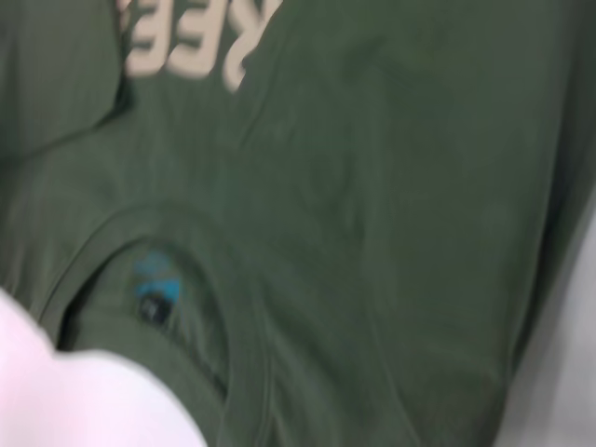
Checking: how far is pixel (x=113, y=345) from my camera right now?
33cm
Checking: how far is pixel (x=237, y=394) from my camera right now?
27cm
Checking: how far is pixel (x=132, y=144) from my camera right now?
33cm
